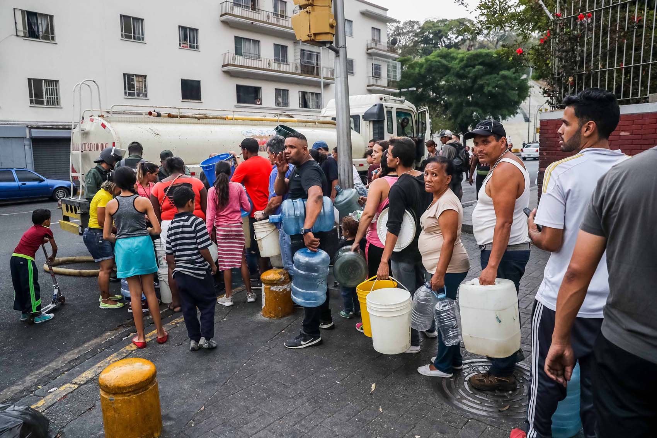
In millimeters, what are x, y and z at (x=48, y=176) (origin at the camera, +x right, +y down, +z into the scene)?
(-13576, -2058, 22406)

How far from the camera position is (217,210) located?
5574mm

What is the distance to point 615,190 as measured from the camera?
1.69 metres

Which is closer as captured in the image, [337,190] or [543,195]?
[543,195]

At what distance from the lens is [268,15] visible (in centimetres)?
3038

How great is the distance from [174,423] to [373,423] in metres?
1.41

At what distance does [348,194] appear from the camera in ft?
19.0

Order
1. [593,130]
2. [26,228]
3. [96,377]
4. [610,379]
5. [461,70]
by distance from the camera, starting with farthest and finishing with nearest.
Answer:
[461,70] → [26,228] → [96,377] → [593,130] → [610,379]

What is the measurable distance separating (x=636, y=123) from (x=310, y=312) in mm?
5565

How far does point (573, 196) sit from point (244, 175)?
14.8 feet

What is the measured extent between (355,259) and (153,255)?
2.05 m

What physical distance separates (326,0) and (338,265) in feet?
10.4

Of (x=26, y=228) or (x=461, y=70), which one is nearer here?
(x=26, y=228)

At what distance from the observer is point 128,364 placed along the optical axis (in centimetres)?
320

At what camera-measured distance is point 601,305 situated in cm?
225

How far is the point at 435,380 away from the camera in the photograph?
3691 millimetres

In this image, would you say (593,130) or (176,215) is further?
(176,215)

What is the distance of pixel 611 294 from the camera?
1750mm

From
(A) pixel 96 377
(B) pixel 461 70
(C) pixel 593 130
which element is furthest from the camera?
(B) pixel 461 70

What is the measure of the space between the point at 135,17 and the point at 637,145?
2464cm

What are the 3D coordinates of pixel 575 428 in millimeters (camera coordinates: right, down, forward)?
(1499, 1270, 2807)

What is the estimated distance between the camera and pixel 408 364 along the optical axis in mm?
3990

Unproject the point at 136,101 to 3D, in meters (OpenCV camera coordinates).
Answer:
(-10.19, -6.22, 24.52)
